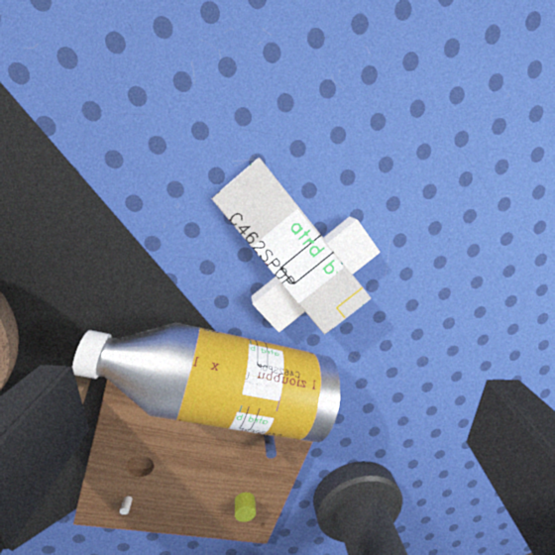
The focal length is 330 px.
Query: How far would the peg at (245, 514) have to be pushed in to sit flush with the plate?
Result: 1.4 cm
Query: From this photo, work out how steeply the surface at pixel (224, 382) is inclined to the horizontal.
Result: 31°
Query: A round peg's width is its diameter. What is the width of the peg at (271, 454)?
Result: 0.9 cm
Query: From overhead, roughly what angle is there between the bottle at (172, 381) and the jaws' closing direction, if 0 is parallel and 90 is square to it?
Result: 17°
